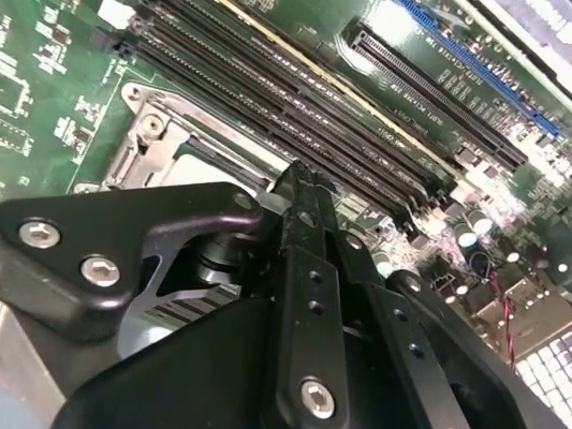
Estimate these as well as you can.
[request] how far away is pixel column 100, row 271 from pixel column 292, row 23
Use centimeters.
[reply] 12.2 centimeters
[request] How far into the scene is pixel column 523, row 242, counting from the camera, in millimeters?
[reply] 211 millimeters
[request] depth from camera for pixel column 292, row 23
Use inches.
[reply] 6.1 inches
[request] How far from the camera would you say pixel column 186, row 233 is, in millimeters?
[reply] 93 millimeters
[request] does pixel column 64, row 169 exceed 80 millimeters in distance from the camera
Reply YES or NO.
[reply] YES
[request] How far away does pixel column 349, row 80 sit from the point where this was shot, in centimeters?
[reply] 16.6 centimeters
